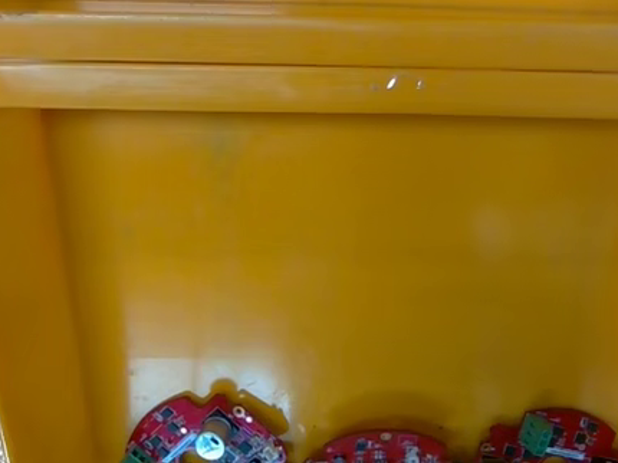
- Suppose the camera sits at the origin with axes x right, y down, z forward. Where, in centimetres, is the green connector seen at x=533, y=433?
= 11.1, 11.8, 30.1
